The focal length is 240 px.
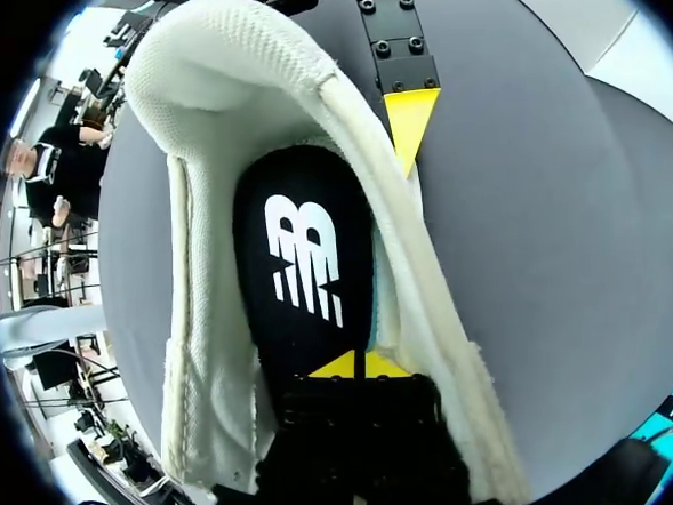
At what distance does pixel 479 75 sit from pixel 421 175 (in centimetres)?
9.6

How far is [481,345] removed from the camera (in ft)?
0.361

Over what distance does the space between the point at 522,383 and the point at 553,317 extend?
0.047 m

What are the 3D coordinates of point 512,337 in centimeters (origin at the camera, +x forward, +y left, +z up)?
(10.5, -10.0, -4.9)

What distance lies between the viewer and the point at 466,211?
115 millimetres

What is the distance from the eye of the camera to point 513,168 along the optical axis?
10.6cm

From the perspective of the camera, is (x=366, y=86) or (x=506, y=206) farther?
(x=366, y=86)

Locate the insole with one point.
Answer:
(304, 257)

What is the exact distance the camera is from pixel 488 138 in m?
0.111

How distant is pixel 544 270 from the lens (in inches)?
3.94

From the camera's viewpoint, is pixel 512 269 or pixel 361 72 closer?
pixel 512 269

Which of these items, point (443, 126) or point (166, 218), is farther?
point (166, 218)

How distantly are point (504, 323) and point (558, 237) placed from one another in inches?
2.52

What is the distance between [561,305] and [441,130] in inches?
5.15

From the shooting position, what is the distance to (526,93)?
0.329 feet

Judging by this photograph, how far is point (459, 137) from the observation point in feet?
0.380

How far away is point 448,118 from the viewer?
118mm

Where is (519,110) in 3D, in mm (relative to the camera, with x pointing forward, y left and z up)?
(103, -117, 98)
